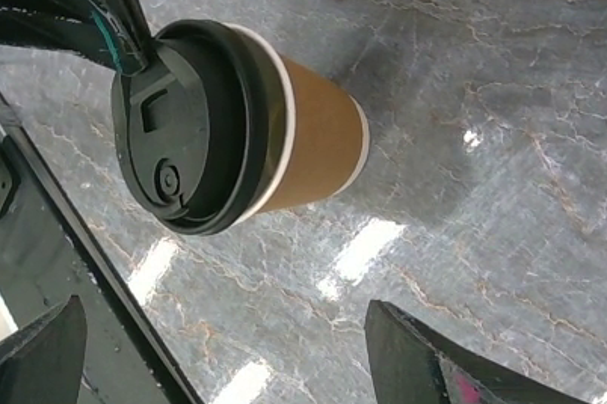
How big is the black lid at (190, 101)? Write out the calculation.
True span ≈ 8.5 cm
Opposite edges: (190, 21), (190, 232)
Apparent span = 232 - 21 = 211 px
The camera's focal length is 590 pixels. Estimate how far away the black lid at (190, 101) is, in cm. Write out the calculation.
Depth = focal length * true span / apparent span = 590 * 8.5 / 211 = 23.8 cm
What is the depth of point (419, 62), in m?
0.29
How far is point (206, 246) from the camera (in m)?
0.39
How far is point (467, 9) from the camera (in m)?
0.27
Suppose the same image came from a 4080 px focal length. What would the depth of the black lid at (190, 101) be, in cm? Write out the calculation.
Depth = focal length * true span / apparent span = 4080 * 8.5 / 211 = 164.4 cm
